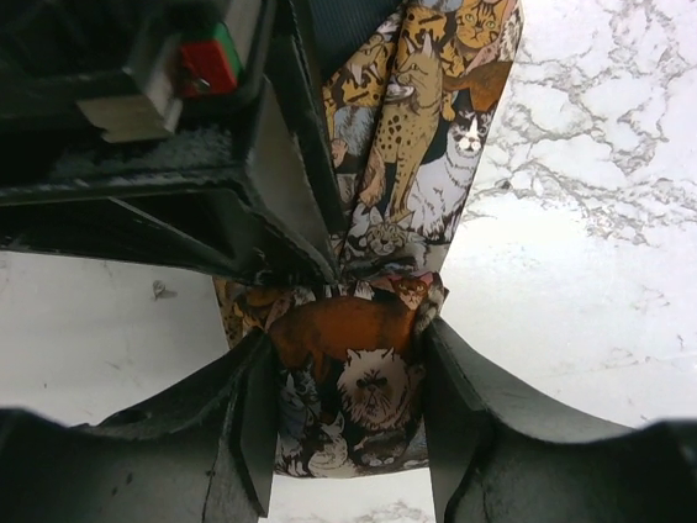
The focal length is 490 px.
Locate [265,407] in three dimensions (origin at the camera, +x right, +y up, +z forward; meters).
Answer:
(-0.019, -0.034, 0.112)

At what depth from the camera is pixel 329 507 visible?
200 millimetres

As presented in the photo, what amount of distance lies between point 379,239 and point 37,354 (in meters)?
0.129

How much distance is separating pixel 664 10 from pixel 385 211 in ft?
0.335

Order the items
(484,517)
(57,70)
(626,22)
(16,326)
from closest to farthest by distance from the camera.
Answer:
(57,70) < (484,517) < (626,22) < (16,326)

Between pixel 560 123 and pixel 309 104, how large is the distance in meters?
0.086

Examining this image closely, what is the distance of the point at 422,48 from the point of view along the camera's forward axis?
0.429ft

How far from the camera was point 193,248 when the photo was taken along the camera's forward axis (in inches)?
4.01

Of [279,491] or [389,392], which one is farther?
[279,491]

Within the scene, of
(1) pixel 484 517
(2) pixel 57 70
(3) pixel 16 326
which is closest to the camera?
(2) pixel 57 70

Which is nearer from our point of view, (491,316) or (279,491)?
(491,316)

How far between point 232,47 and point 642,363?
18.7cm

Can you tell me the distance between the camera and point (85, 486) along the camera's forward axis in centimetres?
4.6

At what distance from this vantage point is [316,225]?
0.105 metres

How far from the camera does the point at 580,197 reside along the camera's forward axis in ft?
0.523

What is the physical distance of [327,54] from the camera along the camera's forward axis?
14.0cm

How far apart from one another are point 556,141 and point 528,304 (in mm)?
57

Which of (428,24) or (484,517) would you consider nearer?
(484,517)

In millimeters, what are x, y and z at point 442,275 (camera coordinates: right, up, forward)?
(32, -5, 167)

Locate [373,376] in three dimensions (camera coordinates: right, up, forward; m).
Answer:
(0.006, -0.029, 0.120)

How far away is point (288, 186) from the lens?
8.5cm

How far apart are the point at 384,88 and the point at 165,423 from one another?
107 millimetres

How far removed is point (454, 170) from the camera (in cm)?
14.4
